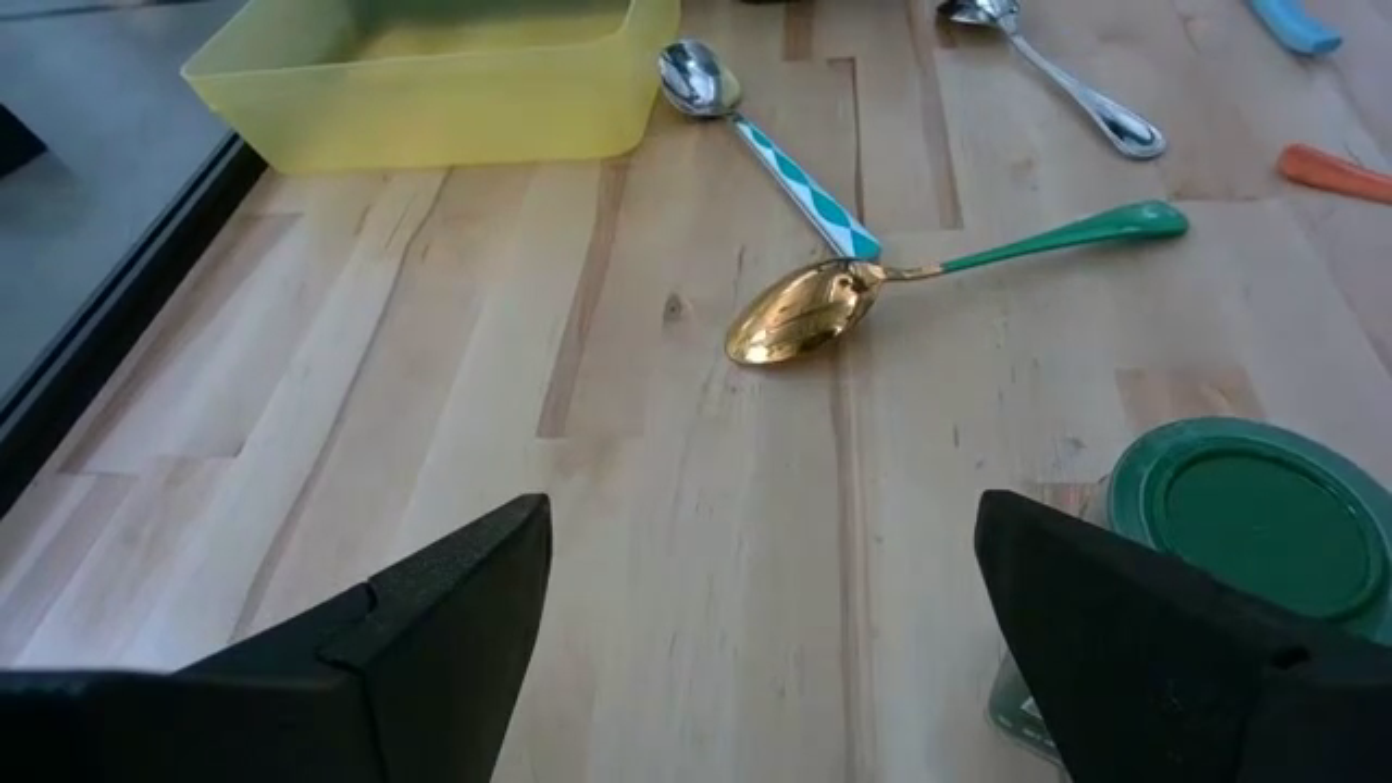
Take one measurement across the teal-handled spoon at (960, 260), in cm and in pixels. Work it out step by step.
Physical size ≈ 18.6 cm
Edge pixels: (728, 334), (1151, 200)
Apparent size = √((1151 − 728)² + (334 − 200)²) = 444 px
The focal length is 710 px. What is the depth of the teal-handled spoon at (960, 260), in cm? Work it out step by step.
Distance from the camera = focal length × physical size / apparent size = 710 × 18.6 / 444 = 29.7 cm
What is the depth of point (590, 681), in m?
0.22
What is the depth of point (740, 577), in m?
0.23
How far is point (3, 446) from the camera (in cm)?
29.9
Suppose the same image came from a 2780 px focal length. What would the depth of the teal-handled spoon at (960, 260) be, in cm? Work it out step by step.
Distance from the camera = focal length × physical size / apparent size = 2780 × 18.6 / 444 = 116.5 cm
